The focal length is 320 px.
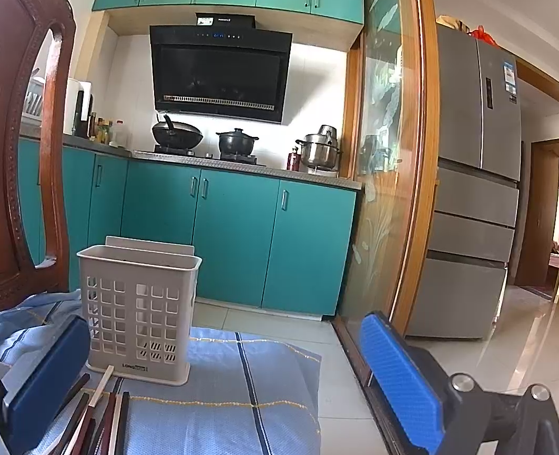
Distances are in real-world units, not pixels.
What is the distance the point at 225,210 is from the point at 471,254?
1.408 metres

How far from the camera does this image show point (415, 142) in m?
1.100

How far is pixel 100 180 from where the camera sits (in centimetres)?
130.3

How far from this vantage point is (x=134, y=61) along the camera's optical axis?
1953mm

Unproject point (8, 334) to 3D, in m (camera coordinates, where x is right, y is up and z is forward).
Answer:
(-0.386, -0.162, 0.328)

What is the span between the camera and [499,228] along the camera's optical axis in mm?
1600

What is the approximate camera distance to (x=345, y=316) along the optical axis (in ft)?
5.464

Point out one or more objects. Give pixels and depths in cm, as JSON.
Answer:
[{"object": "cloth", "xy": [221, 451], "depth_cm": 26.1}, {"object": "fridge", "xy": [474, 219], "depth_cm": 158.5}]

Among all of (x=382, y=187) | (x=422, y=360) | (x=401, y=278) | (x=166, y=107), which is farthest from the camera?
(x=166, y=107)

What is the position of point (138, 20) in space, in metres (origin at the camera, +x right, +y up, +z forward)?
(-0.910, 1.431, 1.737)

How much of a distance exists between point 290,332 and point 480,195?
50.94 inches

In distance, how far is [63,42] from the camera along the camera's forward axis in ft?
1.356

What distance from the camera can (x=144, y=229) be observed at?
5.444 ft

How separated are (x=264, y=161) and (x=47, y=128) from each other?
1760 millimetres

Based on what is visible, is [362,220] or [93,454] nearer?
[93,454]

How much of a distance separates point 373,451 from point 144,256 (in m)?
0.900

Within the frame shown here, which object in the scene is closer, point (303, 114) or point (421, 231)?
point (421, 231)

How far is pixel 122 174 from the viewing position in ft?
5.081
